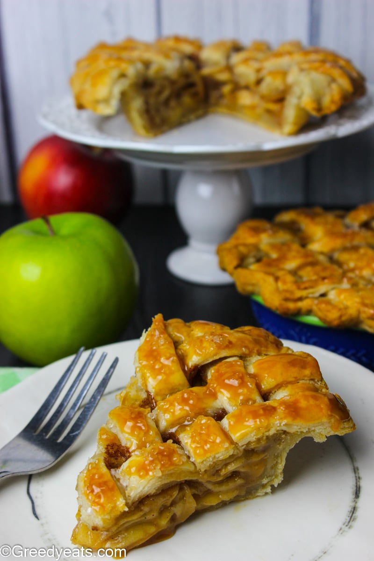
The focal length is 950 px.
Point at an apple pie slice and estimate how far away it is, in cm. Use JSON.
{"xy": [199, 428], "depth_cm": 41.1}
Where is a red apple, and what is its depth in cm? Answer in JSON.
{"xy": [74, 180], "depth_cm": 67.4}
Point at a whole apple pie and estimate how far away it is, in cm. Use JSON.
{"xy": [213, 81], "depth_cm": 66.8}
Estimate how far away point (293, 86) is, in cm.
60.1
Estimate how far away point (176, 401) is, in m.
0.421
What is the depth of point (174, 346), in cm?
44.5
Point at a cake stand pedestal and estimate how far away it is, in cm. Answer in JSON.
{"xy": [210, 203], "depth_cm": 63.4}
